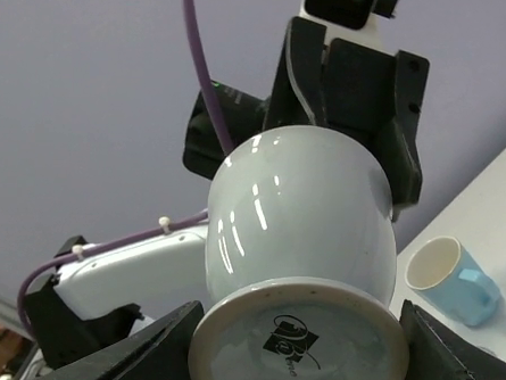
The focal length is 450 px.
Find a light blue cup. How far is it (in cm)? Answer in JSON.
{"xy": [473, 288], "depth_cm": 54.1}
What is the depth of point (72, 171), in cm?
67.7
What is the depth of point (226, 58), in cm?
66.0
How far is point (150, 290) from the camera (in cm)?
42.5
